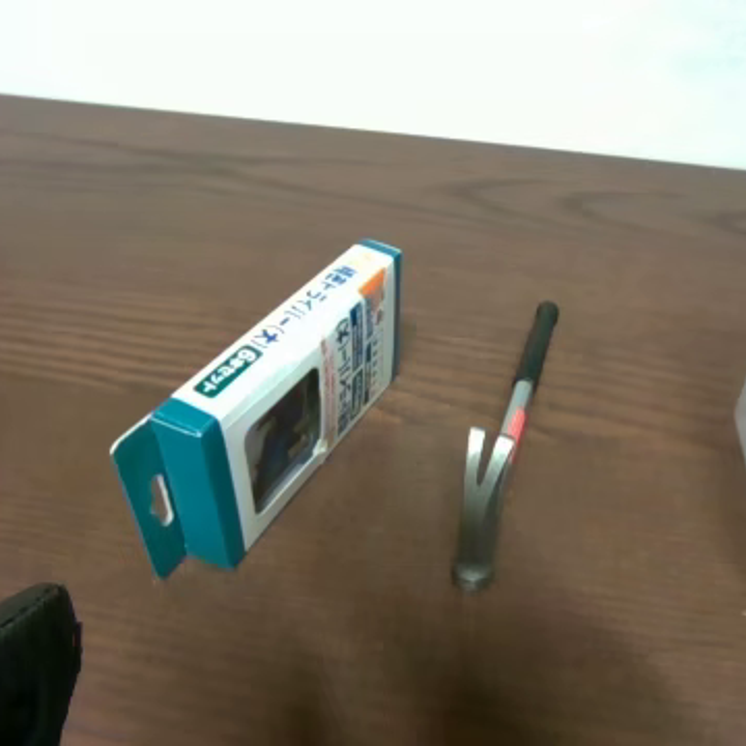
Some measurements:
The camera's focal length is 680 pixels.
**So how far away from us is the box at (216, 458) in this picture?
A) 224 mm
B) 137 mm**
A

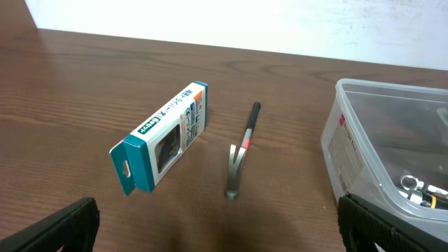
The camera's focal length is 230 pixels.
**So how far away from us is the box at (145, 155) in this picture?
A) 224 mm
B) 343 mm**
A

